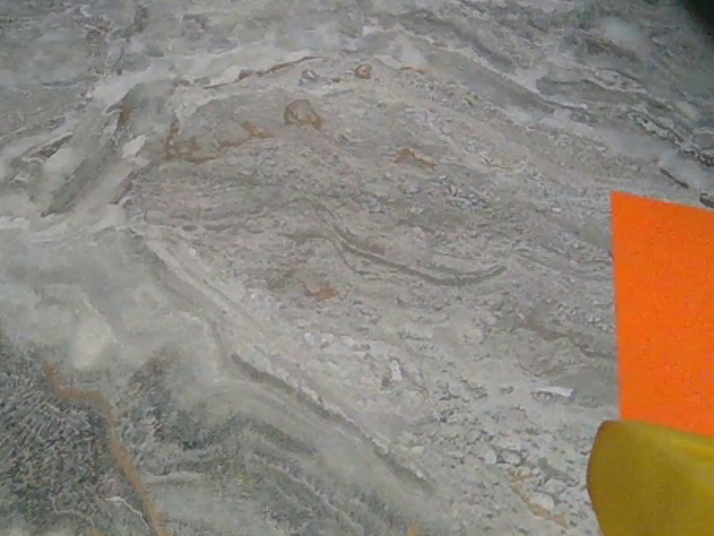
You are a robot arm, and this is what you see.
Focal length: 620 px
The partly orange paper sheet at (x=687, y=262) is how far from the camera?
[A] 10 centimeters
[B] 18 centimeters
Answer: [B]
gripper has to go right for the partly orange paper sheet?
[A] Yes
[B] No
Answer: [A]
